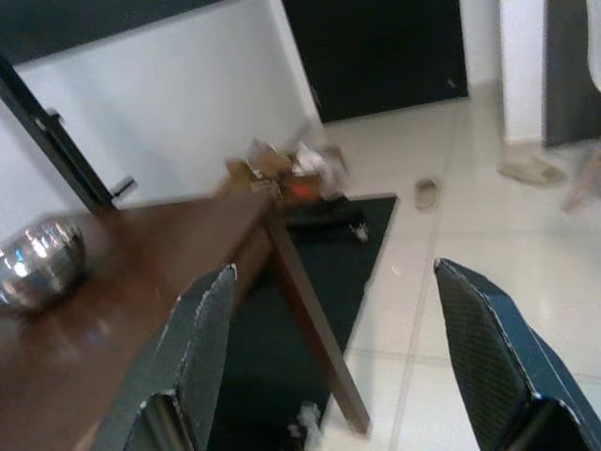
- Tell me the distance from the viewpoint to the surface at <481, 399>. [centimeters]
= 8.3
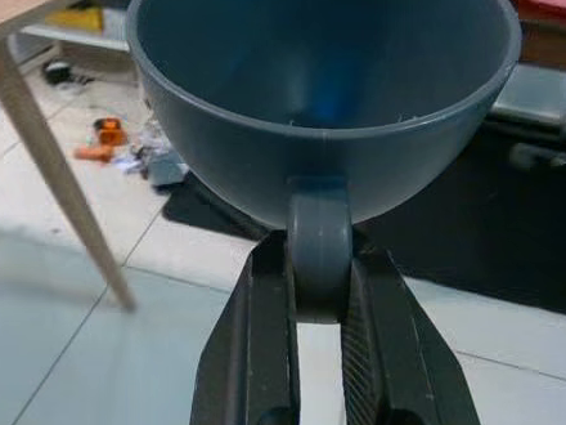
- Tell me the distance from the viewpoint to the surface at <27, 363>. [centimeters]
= 91.5
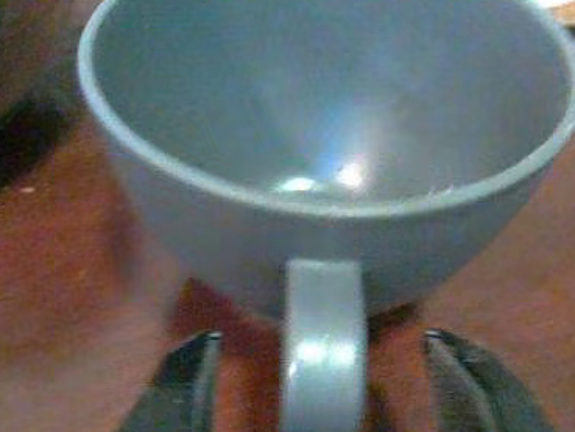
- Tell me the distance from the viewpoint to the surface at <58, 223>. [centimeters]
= 18.9
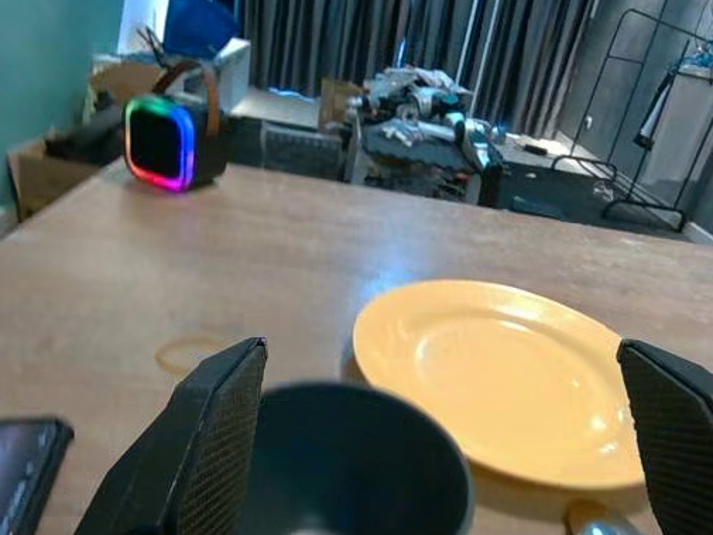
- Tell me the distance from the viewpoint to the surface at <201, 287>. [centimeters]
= 38.5
